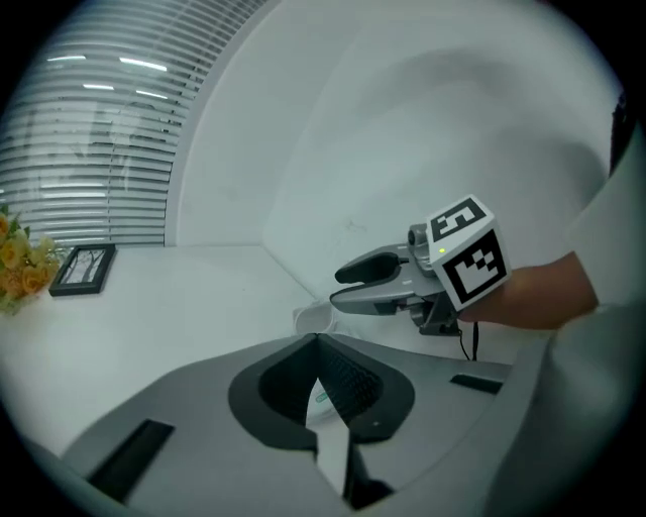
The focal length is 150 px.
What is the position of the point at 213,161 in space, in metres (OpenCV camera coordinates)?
(-0.278, -0.250, 0.299)

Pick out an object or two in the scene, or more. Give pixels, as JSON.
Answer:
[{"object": "pack", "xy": [325, 407]}]

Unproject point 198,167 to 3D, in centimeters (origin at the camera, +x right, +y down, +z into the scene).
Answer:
(-30.8, -22.8, 28.1)

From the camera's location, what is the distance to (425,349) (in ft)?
0.781

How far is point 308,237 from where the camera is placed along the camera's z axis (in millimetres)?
425

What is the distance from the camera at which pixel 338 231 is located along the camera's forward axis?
0.366m

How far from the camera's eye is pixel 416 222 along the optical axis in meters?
0.263

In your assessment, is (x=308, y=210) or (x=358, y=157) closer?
(x=358, y=157)

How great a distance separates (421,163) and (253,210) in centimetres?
47.8

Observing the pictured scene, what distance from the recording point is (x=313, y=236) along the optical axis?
41.4 cm

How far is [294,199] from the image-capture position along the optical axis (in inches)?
17.75

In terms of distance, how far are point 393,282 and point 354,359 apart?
0.102 meters

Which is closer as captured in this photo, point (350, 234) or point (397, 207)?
point (397, 207)

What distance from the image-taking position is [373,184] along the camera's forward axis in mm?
306

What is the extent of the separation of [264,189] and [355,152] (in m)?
0.298

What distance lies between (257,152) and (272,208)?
190 millimetres

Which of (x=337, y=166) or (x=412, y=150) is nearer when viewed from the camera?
(x=412, y=150)

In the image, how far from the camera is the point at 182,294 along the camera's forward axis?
0.219 meters
